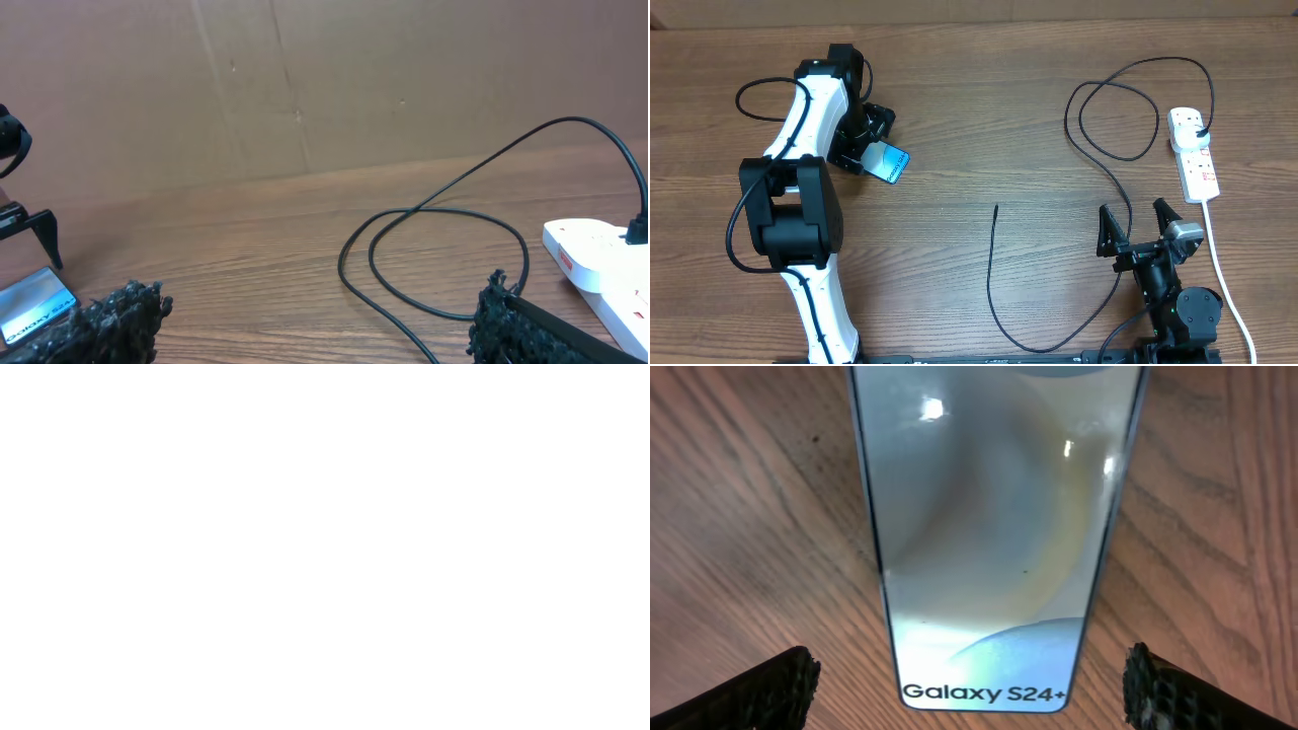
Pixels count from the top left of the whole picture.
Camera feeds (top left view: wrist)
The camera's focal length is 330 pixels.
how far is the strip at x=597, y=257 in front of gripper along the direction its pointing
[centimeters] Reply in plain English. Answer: The fingertips would come level with the strip at x=597, y=257 after a forward move of 14.1 cm.
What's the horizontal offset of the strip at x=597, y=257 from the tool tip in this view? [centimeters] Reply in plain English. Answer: To be in line with the strip at x=597, y=257, the fingertips should slide 22.0 cm right.
